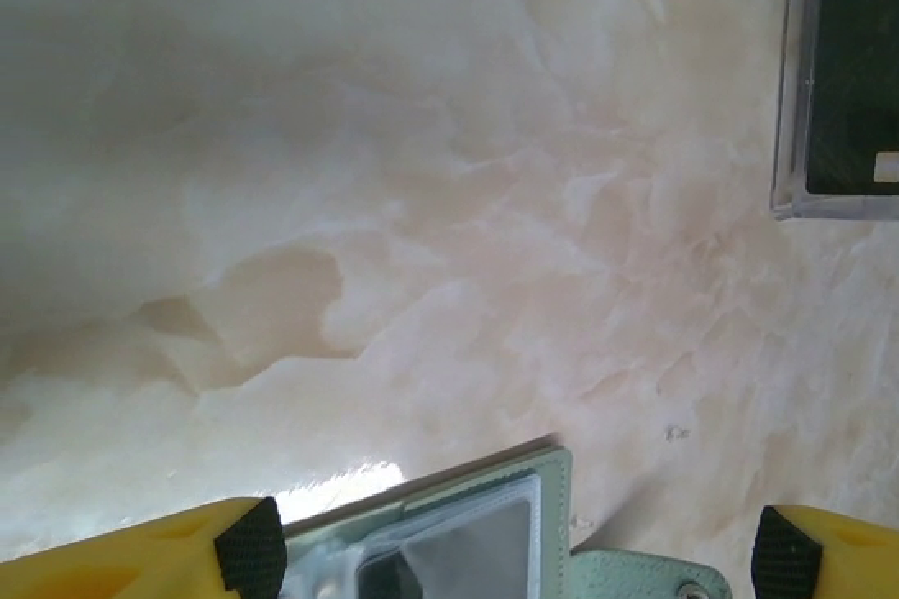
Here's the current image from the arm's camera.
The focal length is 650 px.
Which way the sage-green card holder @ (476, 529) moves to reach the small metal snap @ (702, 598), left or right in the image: right.
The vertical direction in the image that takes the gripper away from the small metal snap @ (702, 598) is up.
